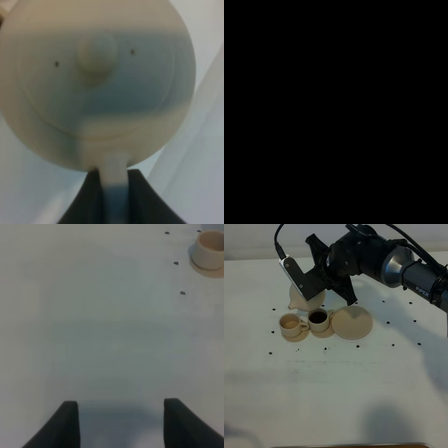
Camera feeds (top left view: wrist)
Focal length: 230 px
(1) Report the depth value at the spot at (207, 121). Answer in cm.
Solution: It's 38 cm away.
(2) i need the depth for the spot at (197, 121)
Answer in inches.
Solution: I'd estimate 15 in.
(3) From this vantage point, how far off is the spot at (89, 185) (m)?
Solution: The depth is 0.10 m.
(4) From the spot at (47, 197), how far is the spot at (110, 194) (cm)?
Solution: approx 16 cm
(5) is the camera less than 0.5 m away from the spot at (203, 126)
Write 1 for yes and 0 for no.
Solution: 1
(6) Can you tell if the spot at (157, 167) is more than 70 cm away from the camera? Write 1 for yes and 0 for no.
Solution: 0
